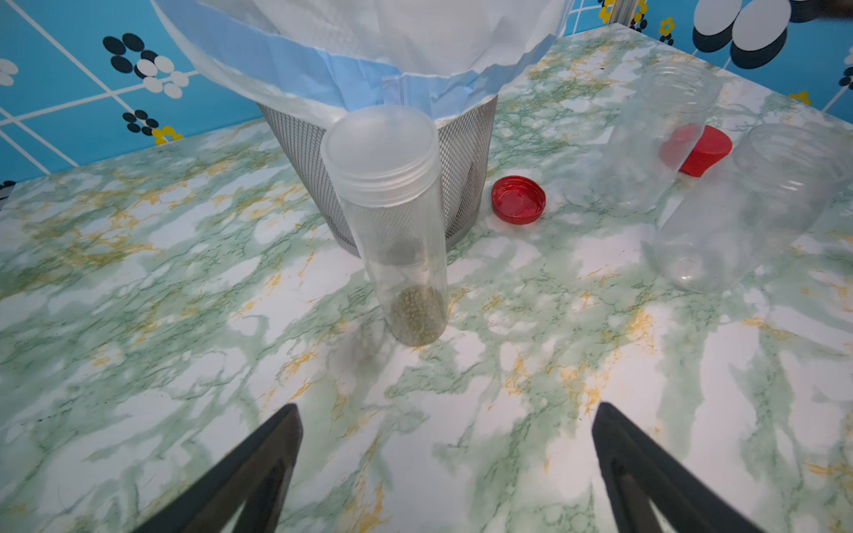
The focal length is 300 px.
**Claim one: the red lid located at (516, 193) sits left of the slim jar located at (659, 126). Claim two: the red lid sits right of the slim jar. Which claim is false, the second claim or the first claim?
1. the second claim
2. the first claim**
1

**To reach the slim jar starting at the red lid, which would be the wrong way to move in the image, left or right?
1. right
2. left**
2

